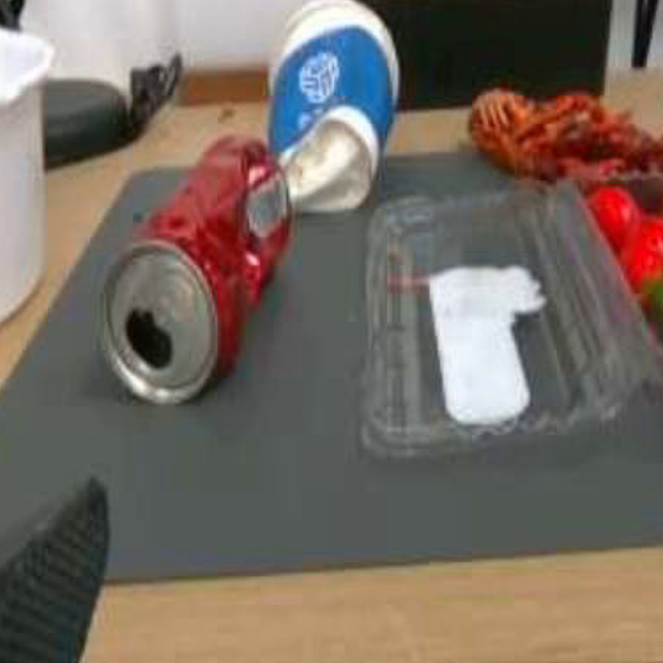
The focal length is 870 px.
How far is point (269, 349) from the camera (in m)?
0.41
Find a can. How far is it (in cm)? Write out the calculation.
Location: (336, 62)
Opposite edges: (271, 102), (395, 106)
Size in pixels = √((395 − 271)² + (106 − 102)²) = 124 px
Real size ≈ 8.3 cm
Distance = focal length × real size ÷ size in pixels = 870 × 8.3 ÷ 124 = 58.2 cm
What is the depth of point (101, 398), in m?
0.38
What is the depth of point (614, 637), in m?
0.25
